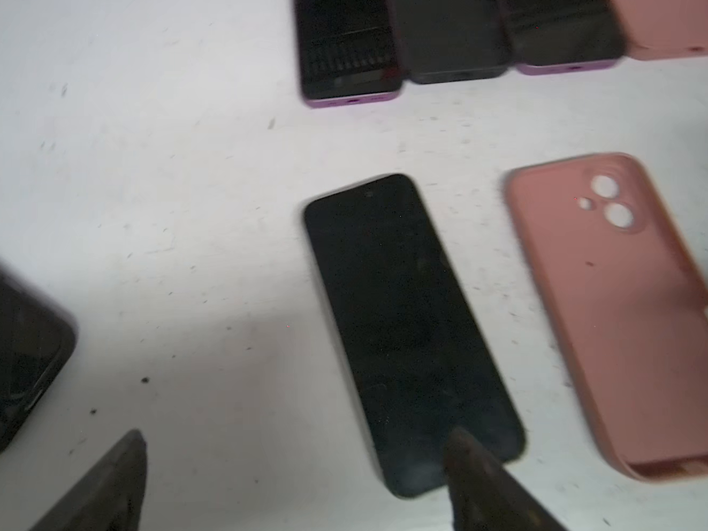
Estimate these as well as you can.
From the camera's viewpoint, the farther of the spot at pixel x=146, y=138 and the spot at pixel x=578, y=14 is the spot at pixel x=578, y=14.
The z-distance from the camera to the spot at pixel x=372, y=81 is 24 cm.
From the lens, the spot at pixel x=29, y=395 is about 16 cm away.
